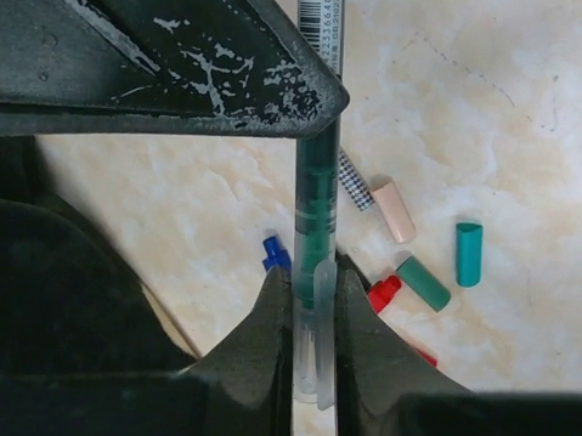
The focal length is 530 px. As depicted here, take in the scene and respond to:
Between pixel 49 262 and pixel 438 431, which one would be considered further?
pixel 49 262

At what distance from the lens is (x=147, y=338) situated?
377 millimetres

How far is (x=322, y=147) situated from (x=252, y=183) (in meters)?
0.198

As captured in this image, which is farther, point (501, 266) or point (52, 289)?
point (52, 289)

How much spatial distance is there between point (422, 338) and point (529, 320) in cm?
6.0

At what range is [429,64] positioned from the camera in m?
0.231

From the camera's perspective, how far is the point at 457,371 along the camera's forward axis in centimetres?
28.6

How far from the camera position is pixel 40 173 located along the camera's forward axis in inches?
15.94

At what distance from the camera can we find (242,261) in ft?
1.109

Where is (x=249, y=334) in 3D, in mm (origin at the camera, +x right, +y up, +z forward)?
(-7, -21, 96)

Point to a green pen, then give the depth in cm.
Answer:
[320,175], 11.6 cm

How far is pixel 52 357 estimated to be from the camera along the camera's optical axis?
0.345m

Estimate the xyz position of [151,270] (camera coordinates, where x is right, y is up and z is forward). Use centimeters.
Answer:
(-10.2, -3.8, 39.0)

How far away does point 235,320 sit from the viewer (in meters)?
0.363

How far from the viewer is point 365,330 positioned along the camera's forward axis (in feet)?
0.316

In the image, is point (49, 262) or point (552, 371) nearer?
point (552, 371)

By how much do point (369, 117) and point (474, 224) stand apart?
7.2 centimetres
